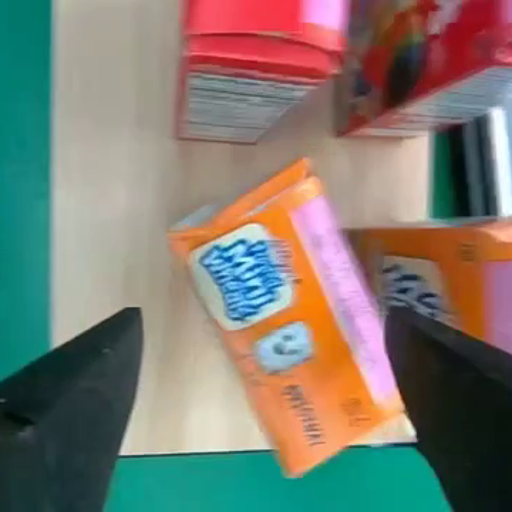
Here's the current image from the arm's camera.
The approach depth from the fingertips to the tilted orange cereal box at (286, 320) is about 0.8 centimetres.
